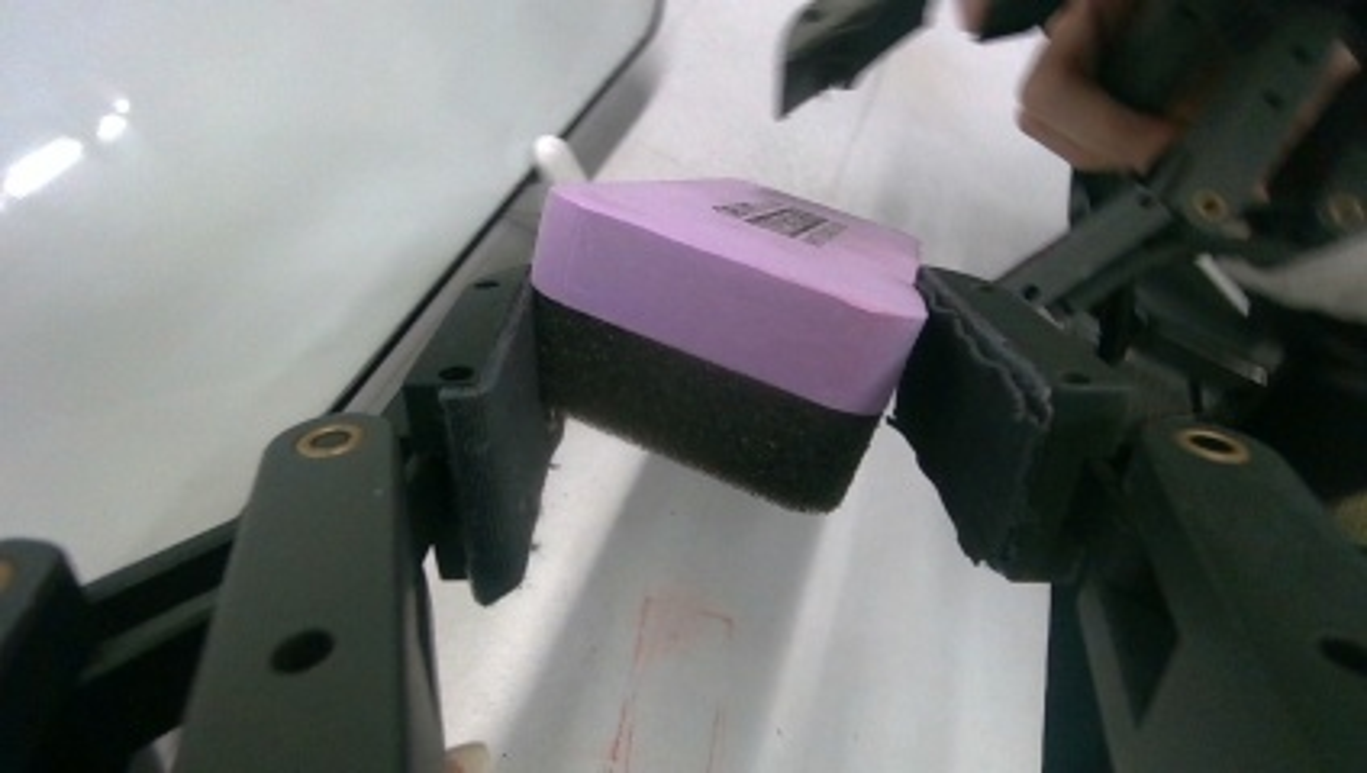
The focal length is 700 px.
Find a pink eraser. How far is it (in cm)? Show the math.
Location: (743, 275)
Edges: (543, 212), (913, 335)
Size in pixels = √((913 − 543)² + (335 − 212)²) = 390 px
True size ≈ 5.0 cm
Distance from the camera = focal length × true size ÷ size in pixels = 700 × 5.0 ÷ 390 = 9.0 cm
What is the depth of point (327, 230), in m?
0.148
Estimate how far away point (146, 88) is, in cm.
11.8
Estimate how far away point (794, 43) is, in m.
0.146
